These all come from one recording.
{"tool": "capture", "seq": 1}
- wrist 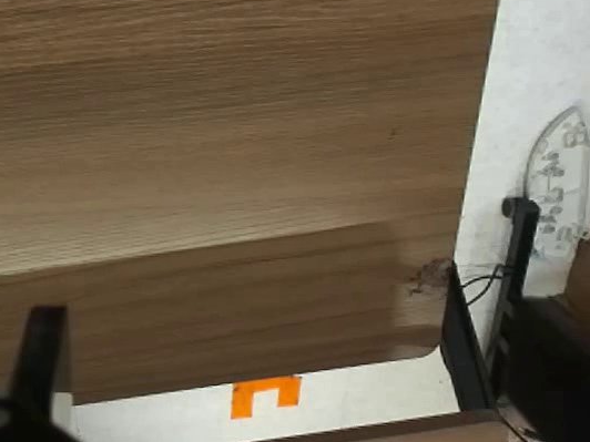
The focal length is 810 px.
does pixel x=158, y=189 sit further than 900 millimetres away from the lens nope
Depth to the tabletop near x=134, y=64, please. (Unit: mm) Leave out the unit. 546
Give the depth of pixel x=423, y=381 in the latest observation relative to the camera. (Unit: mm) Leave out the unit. 1560
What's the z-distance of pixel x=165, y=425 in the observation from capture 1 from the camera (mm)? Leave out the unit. 1466
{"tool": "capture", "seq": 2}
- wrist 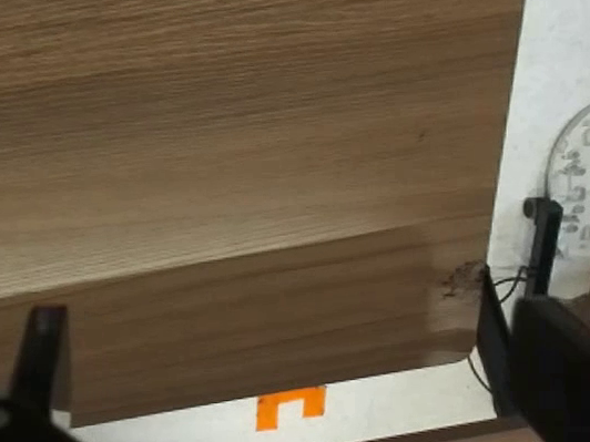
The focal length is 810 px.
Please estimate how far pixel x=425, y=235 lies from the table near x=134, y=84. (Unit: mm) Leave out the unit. 269
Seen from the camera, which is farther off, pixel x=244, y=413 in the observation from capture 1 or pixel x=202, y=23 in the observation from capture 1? pixel x=244, y=413 in the observation from capture 1
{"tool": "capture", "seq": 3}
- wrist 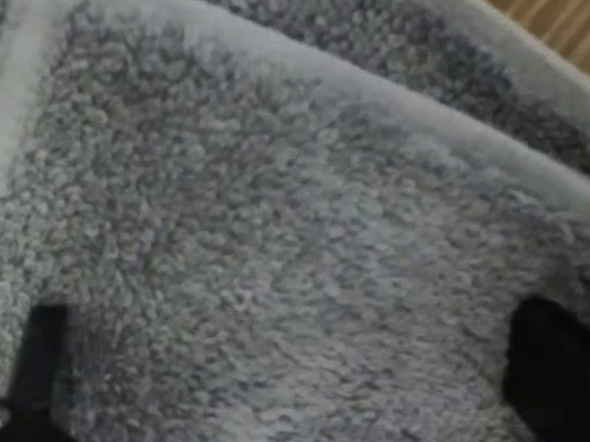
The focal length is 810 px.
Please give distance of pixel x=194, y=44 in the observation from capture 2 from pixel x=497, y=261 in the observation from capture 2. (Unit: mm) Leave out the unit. 1024
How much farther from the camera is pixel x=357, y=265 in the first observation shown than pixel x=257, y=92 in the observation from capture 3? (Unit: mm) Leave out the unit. 545
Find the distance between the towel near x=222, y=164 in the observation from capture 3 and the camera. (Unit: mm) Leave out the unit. 150
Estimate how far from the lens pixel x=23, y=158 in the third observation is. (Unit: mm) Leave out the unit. 148
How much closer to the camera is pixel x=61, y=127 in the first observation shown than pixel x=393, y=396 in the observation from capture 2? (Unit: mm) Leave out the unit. 969
